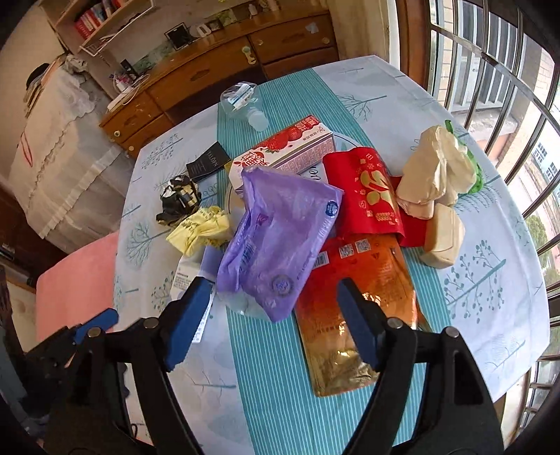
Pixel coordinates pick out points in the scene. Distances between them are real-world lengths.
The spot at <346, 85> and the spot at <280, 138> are 0.203 meters apart.
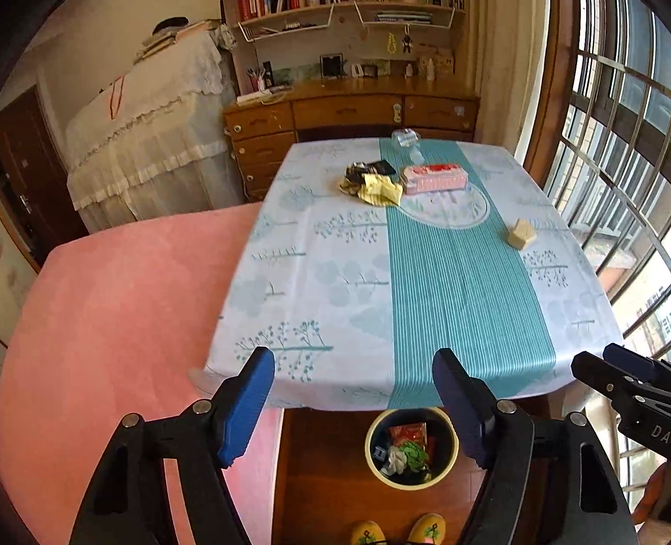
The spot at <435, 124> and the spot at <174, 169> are 1.292 meters apart.
